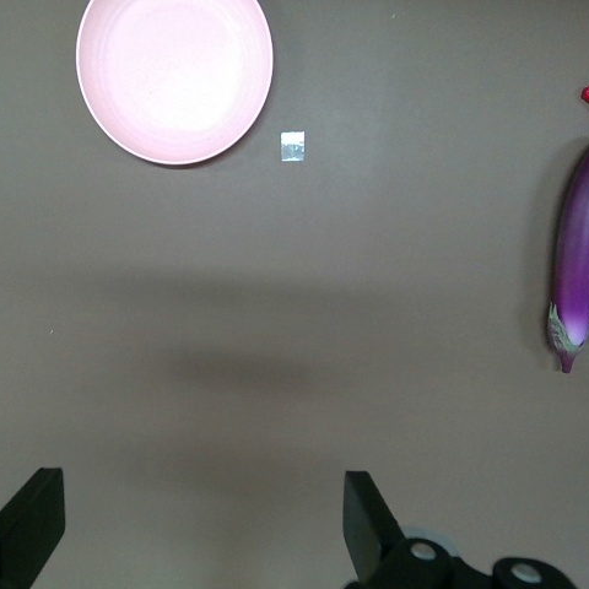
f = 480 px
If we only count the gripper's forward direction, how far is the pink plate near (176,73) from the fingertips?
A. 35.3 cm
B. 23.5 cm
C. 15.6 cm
A.

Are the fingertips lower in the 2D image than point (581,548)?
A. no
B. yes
A.

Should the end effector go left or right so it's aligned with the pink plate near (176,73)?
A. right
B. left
B.

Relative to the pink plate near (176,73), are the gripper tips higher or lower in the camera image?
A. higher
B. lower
B.

